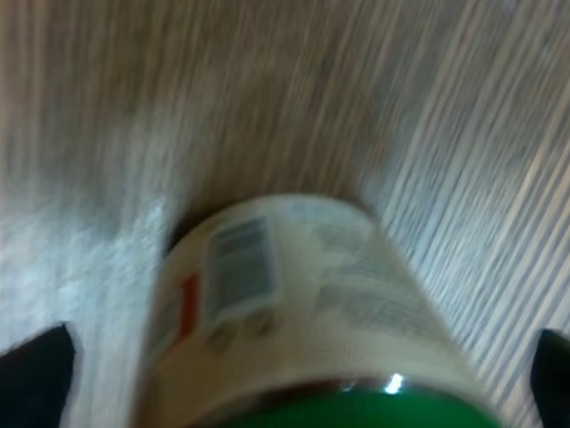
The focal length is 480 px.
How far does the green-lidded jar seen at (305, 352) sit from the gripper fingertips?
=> ~1.0 in
